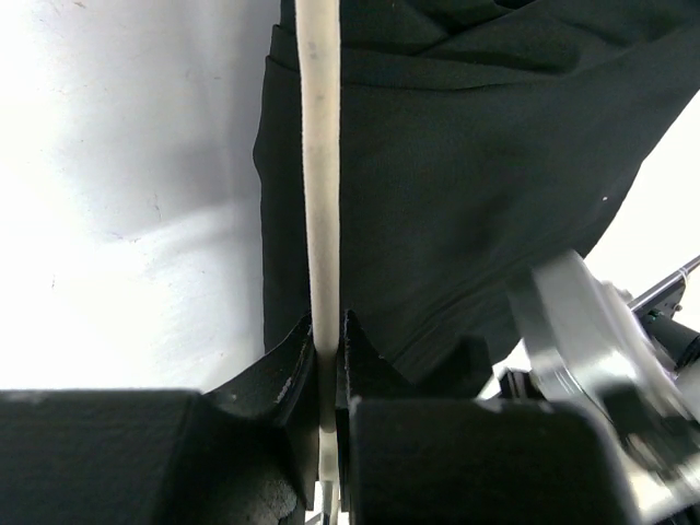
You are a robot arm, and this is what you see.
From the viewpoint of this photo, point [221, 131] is 18 cm away.
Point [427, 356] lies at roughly 31 cm from the camera.
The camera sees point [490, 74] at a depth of 22 cm.
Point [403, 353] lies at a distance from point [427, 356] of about 3 cm.
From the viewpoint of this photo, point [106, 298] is 18 cm away.
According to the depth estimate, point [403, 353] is 29 cm from the camera.
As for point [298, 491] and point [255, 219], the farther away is point [255, 219].
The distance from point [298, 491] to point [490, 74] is 22 cm.
